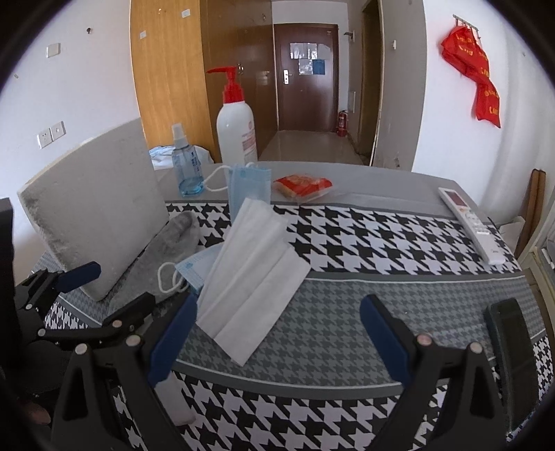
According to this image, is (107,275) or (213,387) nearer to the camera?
(213,387)

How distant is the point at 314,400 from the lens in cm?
11.7

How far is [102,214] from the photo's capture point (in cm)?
17.1

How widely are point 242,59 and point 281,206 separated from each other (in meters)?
1.980

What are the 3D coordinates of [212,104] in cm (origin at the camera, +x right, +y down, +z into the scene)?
(-42.4, -84.9, 113.6)

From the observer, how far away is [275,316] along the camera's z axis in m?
0.171

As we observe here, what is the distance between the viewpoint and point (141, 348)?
6.0cm

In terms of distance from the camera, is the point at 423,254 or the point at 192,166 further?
the point at 192,166

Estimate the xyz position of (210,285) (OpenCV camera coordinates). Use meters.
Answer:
(-0.057, 0.042, 0.172)

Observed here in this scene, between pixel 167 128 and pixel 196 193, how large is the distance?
1278 mm

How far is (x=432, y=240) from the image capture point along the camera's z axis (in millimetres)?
230

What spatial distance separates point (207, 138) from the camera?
1249mm

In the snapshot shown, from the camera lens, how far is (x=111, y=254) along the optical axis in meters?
0.190

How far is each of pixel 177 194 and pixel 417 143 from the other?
4.017ft

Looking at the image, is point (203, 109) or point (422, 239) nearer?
point (422, 239)

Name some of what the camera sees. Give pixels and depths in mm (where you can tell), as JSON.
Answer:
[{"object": "remote", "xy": [472, 222]}, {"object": "sock", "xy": [170, 243], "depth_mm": 232}, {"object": "red snack packet", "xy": [302, 184], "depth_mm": 298}, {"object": "white masks", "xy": [253, 281], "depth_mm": 182}, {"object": "dark phone", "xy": [513, 357]}, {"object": "small blue spray bottle", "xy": [187, 166], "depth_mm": 311}]

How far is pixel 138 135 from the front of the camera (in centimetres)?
19.7

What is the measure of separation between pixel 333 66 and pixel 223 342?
12.356 feet
